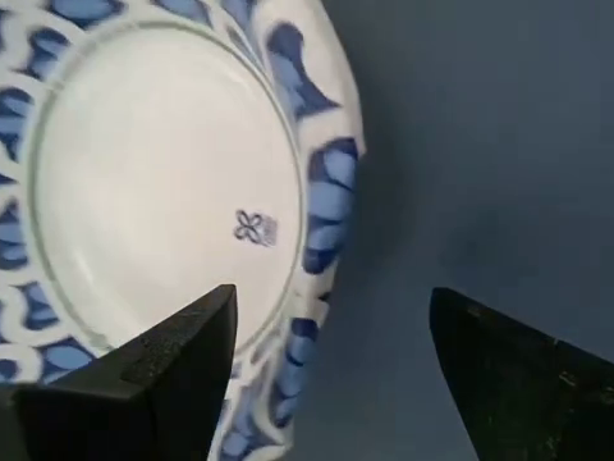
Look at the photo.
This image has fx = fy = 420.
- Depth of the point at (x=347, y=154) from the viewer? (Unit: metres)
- roughly 0.094 m
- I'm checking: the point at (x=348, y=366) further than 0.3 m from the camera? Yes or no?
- no
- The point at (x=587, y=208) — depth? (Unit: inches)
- roughly 4.6 in
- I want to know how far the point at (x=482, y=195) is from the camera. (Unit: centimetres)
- roughly 13.0 cm
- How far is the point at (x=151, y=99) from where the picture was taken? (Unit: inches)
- roughly 6.1 in
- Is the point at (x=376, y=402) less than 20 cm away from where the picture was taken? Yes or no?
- yes
